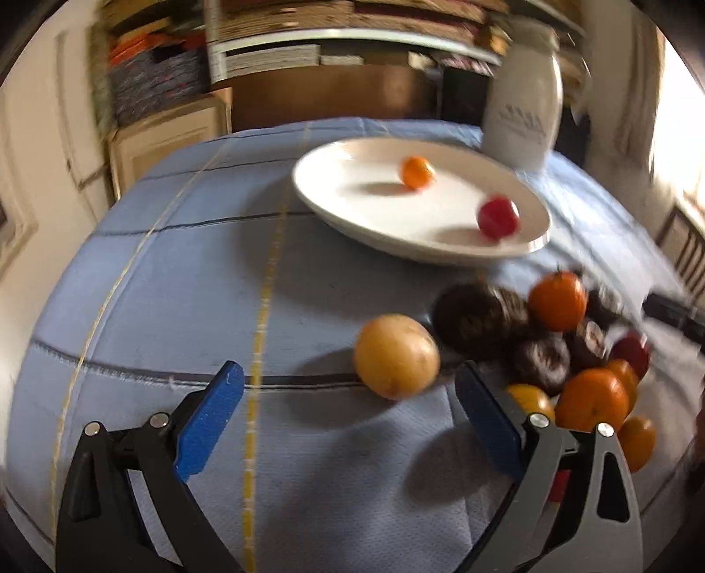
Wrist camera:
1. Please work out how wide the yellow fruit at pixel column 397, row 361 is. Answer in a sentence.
From the image, the width of the yellow fruit at pixel column 397, row 361 is estimated at 3.9 cm.
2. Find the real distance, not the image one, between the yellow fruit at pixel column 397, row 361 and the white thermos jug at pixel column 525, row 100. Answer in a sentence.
A string stretched from the yellow fruit at pixel column 397, row 361 to the white thermos jug at pixel column 525, row 100 would measure 45.4 cm.
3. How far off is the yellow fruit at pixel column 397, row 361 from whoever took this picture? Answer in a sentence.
The yellow fruit at pixel column 397, row 361 lies at roughly 11.3 cm from the camera.
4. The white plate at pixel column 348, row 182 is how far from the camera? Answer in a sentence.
Along the camera's viewing axis, the white plate at pixel column 348, row 182 is 27.2 cm out.
